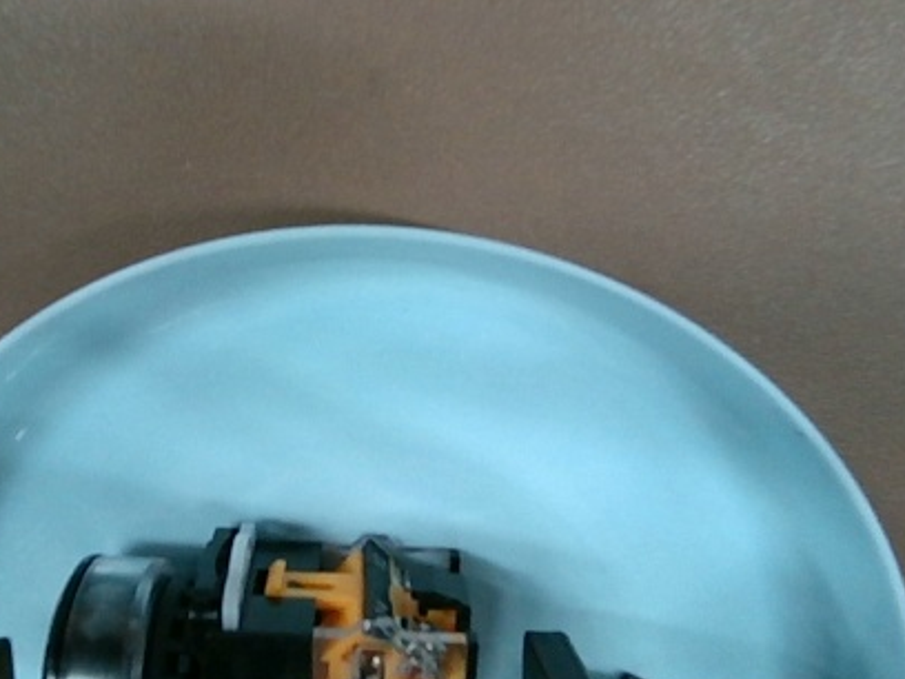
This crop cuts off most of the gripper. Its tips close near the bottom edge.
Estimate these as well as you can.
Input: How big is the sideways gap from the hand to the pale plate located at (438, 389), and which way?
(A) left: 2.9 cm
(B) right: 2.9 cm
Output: B
